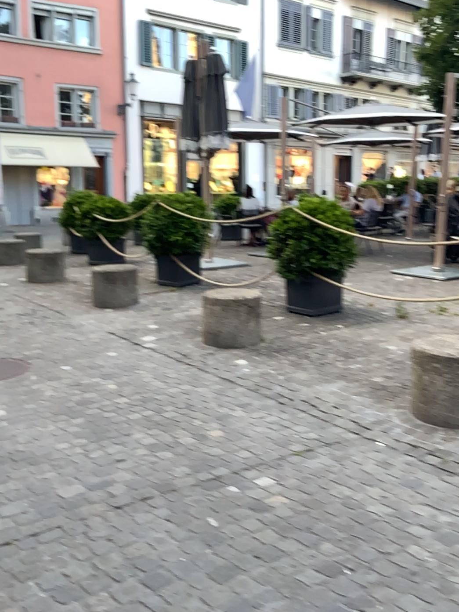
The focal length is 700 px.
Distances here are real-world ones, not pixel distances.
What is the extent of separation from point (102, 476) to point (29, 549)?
630mm

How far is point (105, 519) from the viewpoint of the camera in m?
2.81

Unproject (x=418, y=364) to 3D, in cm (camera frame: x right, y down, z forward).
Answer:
(105, 33, 388)

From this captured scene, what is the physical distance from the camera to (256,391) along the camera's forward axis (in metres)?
4.59

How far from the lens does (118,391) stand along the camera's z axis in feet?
14.8

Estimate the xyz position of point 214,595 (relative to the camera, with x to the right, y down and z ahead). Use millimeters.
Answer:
(-48, 923, 2290)

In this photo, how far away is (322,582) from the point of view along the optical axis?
7.72ft

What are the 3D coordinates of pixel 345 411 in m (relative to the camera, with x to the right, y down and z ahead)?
(0.69, 0.62, 4.18)

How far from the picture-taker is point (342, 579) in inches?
93.4

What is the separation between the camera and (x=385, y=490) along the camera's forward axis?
308 cm

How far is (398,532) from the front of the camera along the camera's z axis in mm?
2693

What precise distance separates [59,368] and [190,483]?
221 centimetres

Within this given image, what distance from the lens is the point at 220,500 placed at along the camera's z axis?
2.98 m

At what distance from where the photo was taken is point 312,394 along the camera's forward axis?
14.8ft
